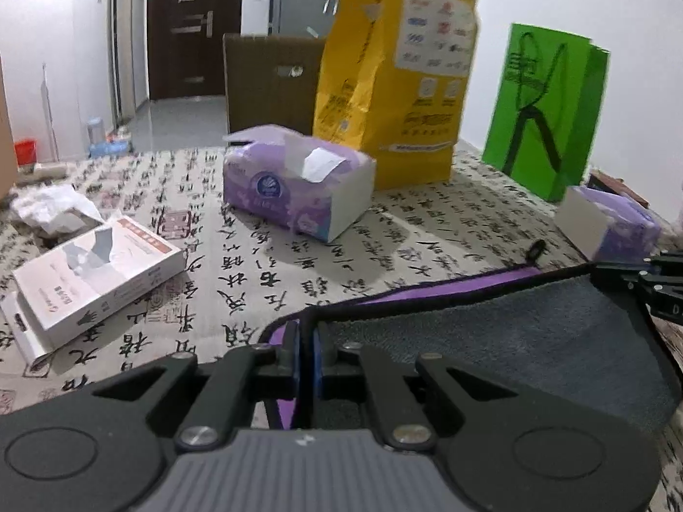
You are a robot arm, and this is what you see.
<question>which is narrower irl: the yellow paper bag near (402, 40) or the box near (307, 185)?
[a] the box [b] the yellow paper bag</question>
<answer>[a]</answer>
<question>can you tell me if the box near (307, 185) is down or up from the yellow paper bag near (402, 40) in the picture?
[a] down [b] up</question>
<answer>[a]</answer>
